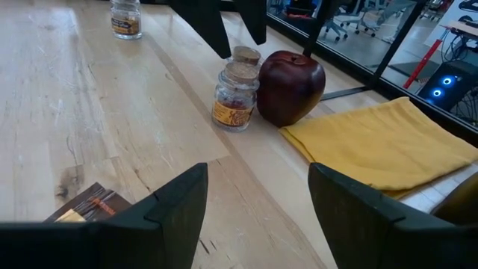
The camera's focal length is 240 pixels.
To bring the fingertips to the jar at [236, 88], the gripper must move 1.3 cm left, 1.7 cm up and 12.0 cm forward.
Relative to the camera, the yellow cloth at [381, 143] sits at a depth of 27.5 cm.
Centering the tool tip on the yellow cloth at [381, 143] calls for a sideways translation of 15.2 cm right.
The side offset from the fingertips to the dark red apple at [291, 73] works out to 3.8 cm right.
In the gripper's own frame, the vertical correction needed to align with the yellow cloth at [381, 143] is 5.2 cm down.
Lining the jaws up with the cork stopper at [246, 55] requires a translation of 0.2 cm left and 4.3 cm up.
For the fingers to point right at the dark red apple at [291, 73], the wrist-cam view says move up.
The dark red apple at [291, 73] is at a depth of 22.4 cm.
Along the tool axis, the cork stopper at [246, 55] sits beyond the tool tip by 16.7 cm.
